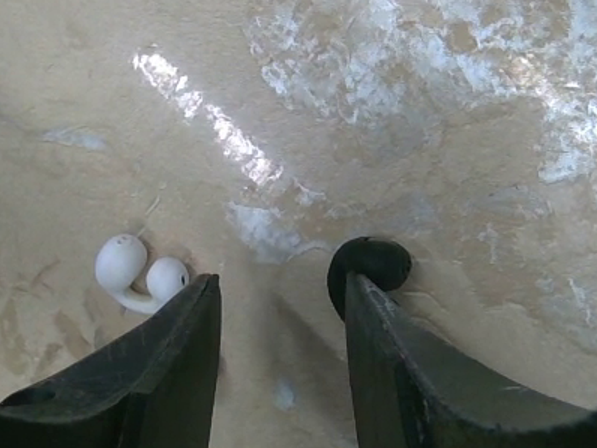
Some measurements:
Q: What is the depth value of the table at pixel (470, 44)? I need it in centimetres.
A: about 14.6 centimeters
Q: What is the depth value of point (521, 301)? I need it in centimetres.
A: about 15.1 centimeters
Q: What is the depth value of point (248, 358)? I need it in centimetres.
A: about 17.5 centimeters
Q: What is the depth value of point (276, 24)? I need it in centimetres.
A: about 16.0 centimeters
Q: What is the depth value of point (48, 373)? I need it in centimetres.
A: about 19.7 centimeters
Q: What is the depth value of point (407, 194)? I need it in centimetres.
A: about 15.5 centimeters
